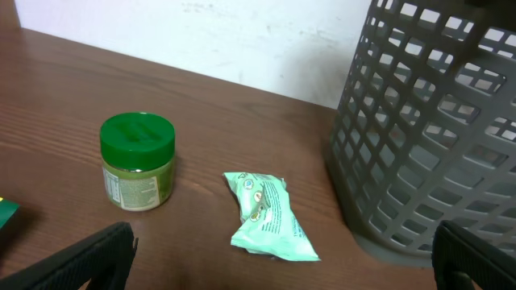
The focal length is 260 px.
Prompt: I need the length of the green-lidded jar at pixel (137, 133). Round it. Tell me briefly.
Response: Estimated 10 cm.

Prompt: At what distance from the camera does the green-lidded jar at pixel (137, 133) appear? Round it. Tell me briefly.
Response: Looks like 24 cm.

